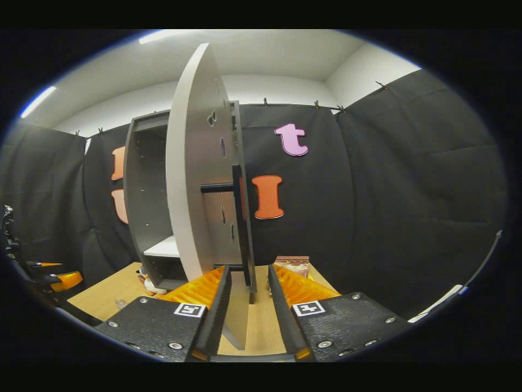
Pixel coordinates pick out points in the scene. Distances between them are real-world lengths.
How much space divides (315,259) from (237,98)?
1.43 meters

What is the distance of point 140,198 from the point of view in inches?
20.22

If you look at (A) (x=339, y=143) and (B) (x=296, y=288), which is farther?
(A) (x=339, y=143)

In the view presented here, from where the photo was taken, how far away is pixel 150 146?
0.56 meters

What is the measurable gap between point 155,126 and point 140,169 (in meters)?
0.20

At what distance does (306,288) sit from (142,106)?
1625 mm

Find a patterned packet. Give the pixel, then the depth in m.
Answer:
[292, 264], 0.729 m

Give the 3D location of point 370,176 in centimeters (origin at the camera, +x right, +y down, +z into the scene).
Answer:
(73.8, -16.4, 89.6)

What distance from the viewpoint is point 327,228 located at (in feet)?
3.26

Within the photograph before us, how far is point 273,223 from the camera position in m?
1.00

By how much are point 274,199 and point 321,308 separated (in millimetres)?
936

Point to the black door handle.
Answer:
[241,217]

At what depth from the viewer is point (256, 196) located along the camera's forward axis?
3.253 feet

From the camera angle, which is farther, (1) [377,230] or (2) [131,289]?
(1) [377,230]

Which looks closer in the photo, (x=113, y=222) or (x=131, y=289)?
(x=131, y=289)

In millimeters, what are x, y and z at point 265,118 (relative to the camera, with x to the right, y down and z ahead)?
(40, -597, 993)

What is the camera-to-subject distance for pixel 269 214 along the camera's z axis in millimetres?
997

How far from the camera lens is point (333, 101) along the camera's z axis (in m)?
1.06

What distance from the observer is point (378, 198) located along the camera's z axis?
2.828ft
